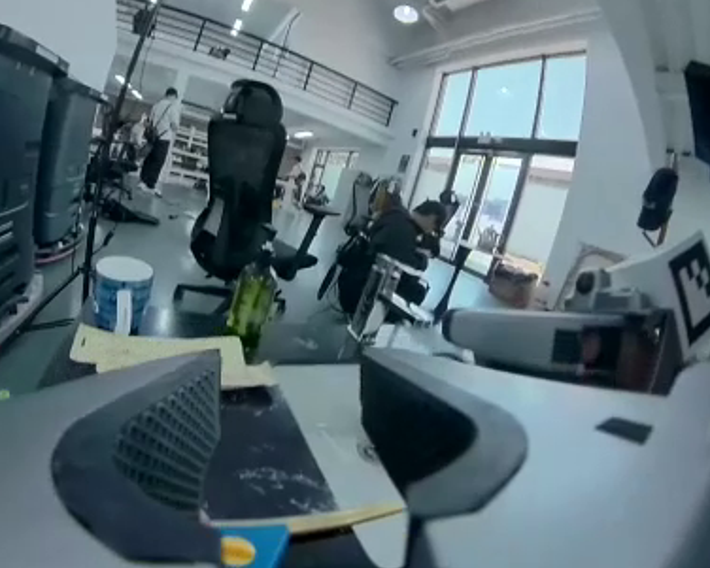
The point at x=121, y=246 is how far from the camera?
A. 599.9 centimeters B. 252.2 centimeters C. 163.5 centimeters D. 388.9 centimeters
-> C
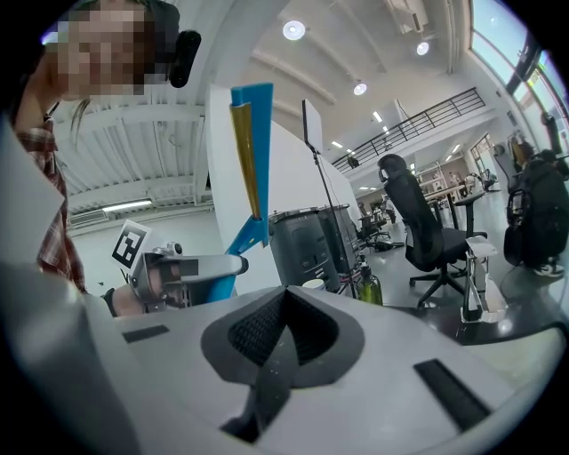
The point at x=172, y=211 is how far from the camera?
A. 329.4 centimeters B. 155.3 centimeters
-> A
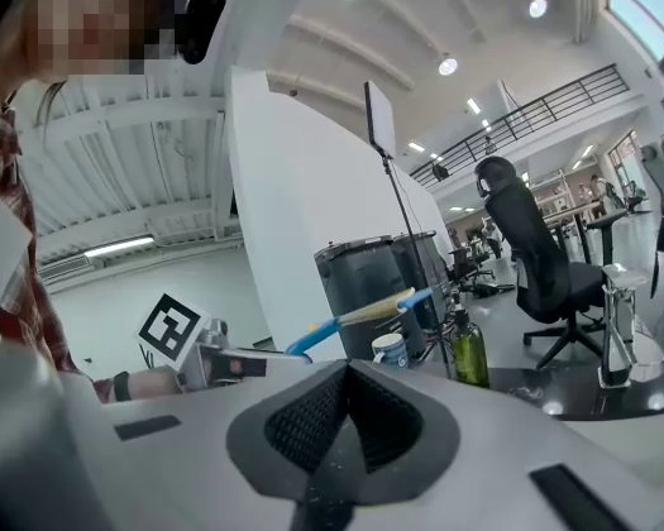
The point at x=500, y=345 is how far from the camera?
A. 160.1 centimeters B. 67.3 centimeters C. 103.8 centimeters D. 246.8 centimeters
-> C
